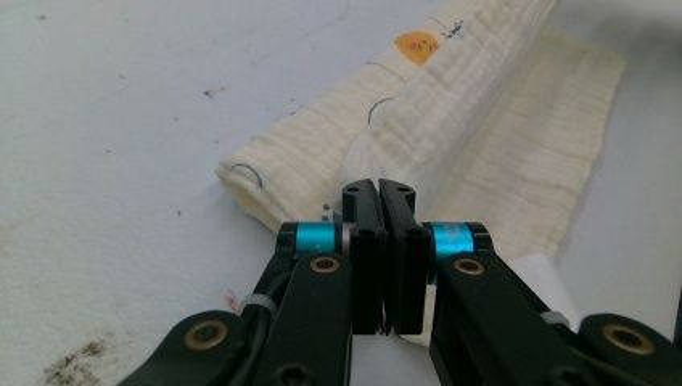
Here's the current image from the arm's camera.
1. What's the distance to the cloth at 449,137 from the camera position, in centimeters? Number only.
17.5
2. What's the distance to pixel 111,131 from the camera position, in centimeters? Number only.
19.1
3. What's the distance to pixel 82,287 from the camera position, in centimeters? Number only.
13.8
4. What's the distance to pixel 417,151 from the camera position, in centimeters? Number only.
16.7
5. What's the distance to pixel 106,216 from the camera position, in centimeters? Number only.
15.9
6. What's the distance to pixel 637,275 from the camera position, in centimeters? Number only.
16.3
